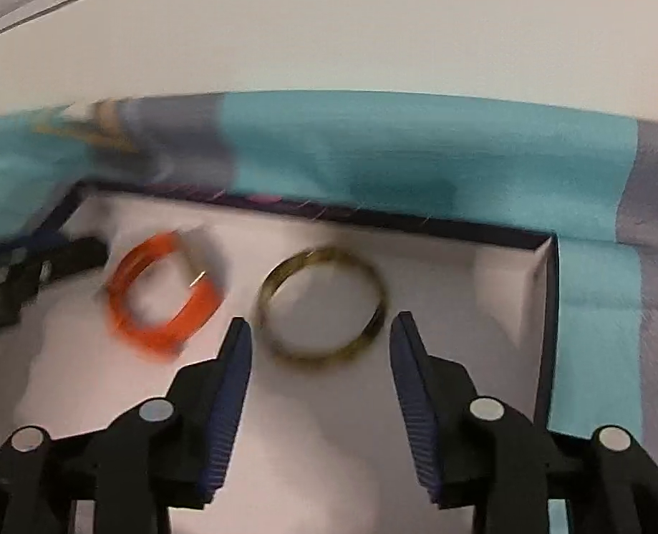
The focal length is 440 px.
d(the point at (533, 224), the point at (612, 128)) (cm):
7
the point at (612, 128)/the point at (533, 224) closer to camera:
point at (612, 128)
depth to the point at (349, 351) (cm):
19
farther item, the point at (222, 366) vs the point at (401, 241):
point at (401, 241)
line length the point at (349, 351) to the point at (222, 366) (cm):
9
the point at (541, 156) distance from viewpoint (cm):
21
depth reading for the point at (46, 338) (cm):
23
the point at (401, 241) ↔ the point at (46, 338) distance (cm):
22
